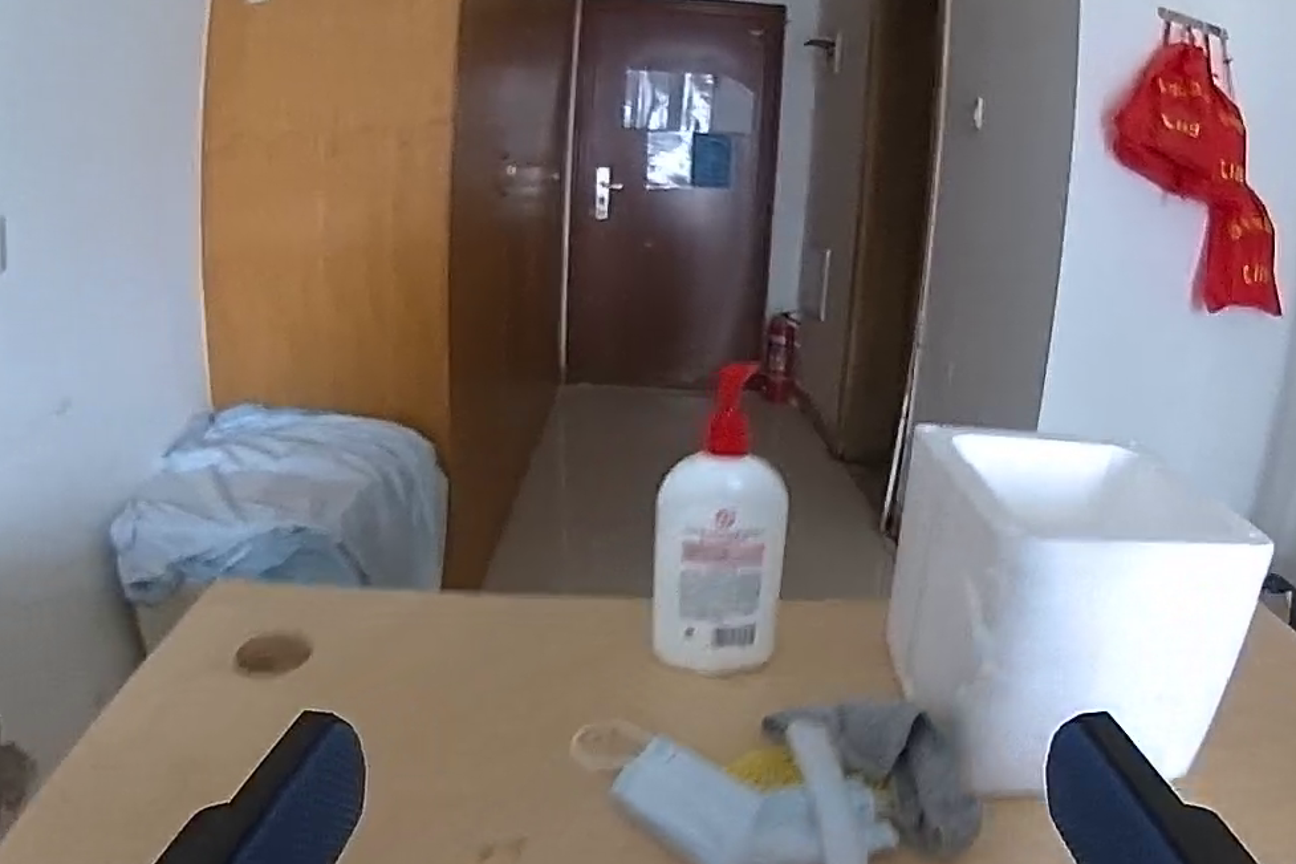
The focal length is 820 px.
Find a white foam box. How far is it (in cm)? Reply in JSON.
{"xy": [1063, 584], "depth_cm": 35.5}
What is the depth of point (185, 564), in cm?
116.4
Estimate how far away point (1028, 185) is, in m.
1.64
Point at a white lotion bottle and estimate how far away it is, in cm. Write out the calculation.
Location: (723, 499)
Endpoints: (714, 673), (729, 367)
Apparent size = √((729 - 714)² + (673 - 367)²) = 306 px
Physical size ≈ 19.3 cm
Depth = focal length × physical size / apparent size = 820 × 19.3 / 306 = 51.7 cm
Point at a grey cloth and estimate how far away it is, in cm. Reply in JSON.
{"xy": [893, 746], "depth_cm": 39.0}
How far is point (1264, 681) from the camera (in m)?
0.51
